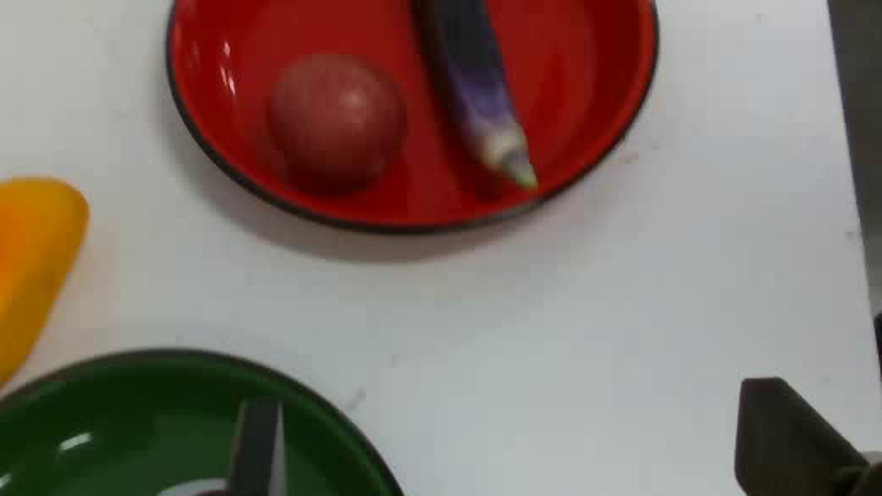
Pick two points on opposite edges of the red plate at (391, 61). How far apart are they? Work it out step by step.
Physical size ≈ 23.5 cm
Opposite edges: (167, 61), (654, 61)
Apparent size = 654 - 167 = 487 px
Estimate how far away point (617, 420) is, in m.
0.440
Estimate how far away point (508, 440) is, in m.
0.438
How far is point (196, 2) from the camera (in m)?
0.529
